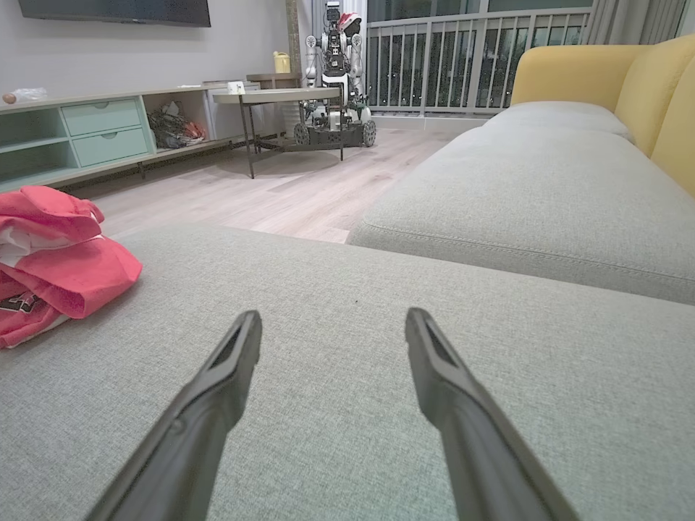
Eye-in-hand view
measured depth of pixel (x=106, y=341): 0.8 feet.
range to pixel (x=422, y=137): 11.3 feet.
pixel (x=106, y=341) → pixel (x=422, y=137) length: 11.5 feet.
